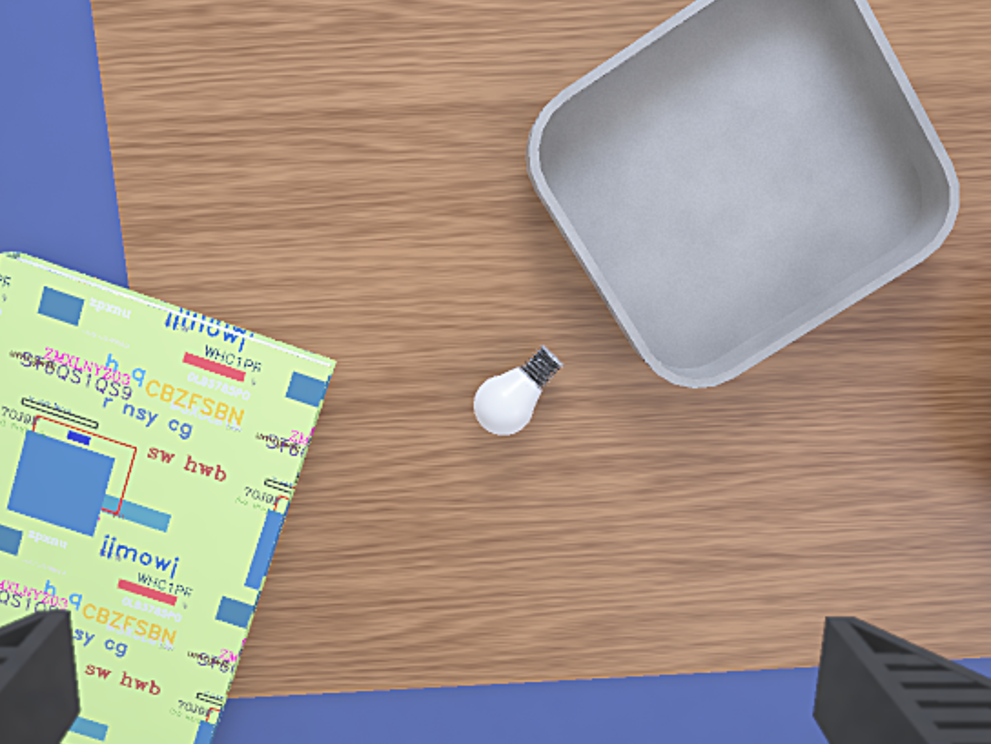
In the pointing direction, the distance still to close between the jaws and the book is 26.5cm.
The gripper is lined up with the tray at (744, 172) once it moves 11.9cm to the right and 5.7cm up.
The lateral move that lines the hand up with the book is 14.3cm to the left.
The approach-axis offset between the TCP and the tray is 28.3cm.
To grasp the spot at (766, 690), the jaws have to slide right.
